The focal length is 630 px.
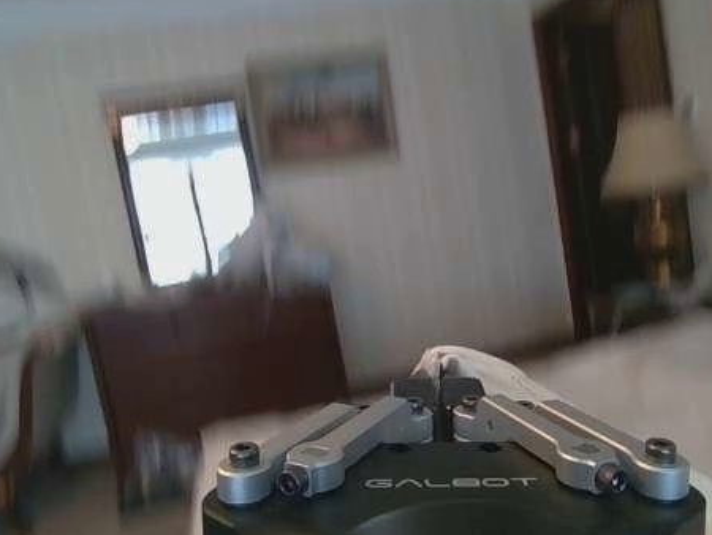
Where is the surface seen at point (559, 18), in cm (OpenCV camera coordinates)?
(117.1, -143.7, 346.5)

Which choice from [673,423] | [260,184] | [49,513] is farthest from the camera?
[260,184]

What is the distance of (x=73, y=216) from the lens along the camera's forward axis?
3.330 meters

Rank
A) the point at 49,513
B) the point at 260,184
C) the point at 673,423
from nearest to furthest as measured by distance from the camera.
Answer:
1. the point at 673,423
2. the point at 49,513
3. the point at 260,184

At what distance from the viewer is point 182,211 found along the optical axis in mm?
3399

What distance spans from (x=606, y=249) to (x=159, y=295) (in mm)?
2554

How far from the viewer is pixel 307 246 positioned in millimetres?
3197

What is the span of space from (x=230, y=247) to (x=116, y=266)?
2.204 feet

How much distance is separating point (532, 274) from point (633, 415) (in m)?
2.540

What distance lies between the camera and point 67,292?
131.72 inches

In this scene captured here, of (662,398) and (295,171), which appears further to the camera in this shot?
(295,171)

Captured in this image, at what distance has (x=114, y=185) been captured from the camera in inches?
132.14

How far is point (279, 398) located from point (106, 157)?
5.076 feet

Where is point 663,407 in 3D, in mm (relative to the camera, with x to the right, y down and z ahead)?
(700, 319, 1381)

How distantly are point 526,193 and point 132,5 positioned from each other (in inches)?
96.89

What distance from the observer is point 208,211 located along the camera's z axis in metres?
3.425

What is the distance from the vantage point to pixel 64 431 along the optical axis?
3410 millimetres

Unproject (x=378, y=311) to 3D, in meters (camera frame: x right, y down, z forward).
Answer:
(0.141, 0.255, 3.697)

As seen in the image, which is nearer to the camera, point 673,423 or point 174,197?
point 673,423

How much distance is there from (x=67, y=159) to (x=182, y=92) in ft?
2.236

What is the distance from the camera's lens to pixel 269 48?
344.7 cm

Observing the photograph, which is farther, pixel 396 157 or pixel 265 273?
pixel 396 157

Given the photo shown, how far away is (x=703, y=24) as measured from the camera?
7.816 feet
